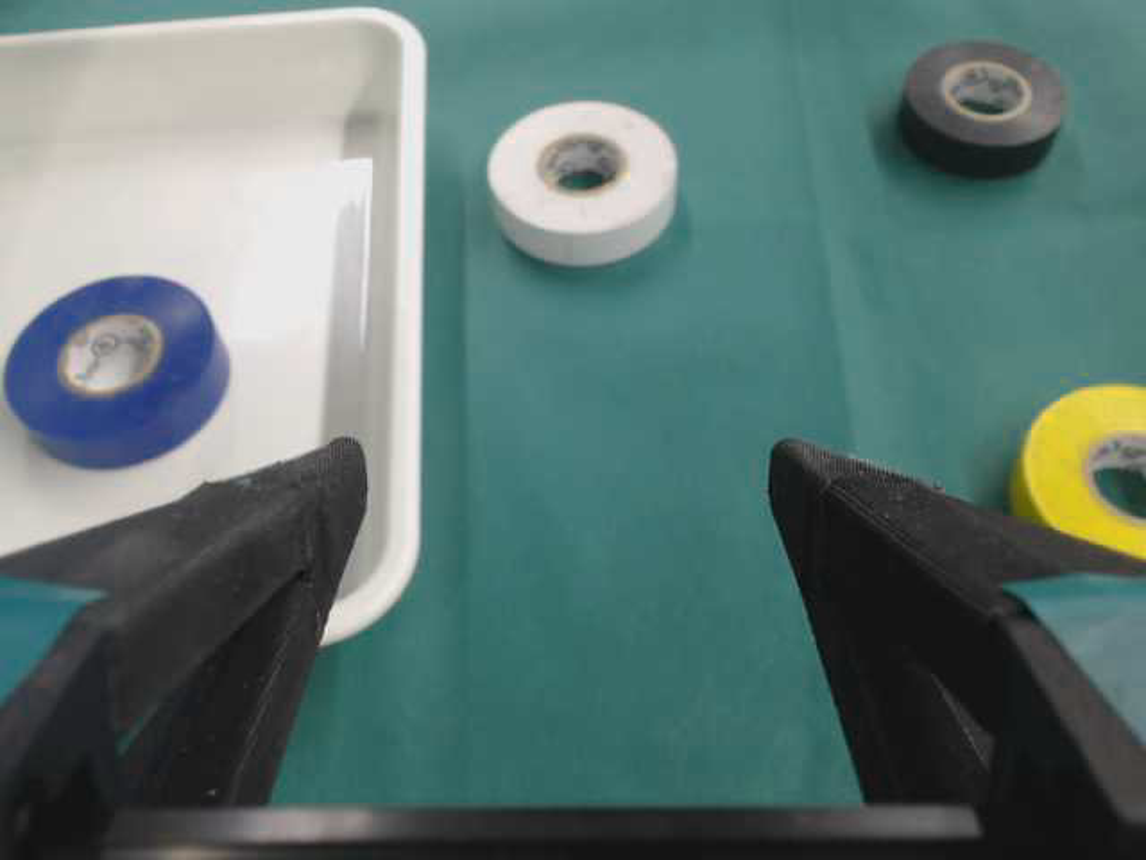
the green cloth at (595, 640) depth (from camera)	36.1 cm
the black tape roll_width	6.2 cm
